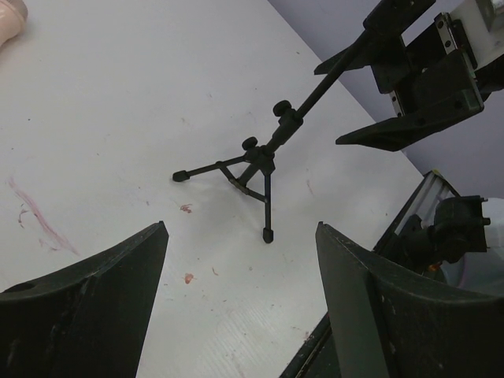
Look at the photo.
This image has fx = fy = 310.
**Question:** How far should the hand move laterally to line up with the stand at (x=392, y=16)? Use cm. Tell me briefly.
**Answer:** To be in line with the stand at (x=392, y=16), the fingertips should slide 11cm right.

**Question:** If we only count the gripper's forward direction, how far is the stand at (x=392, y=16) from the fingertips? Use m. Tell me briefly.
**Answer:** To be level with the stand at (x=392, y=16), the gripper must still advance 0.18m.

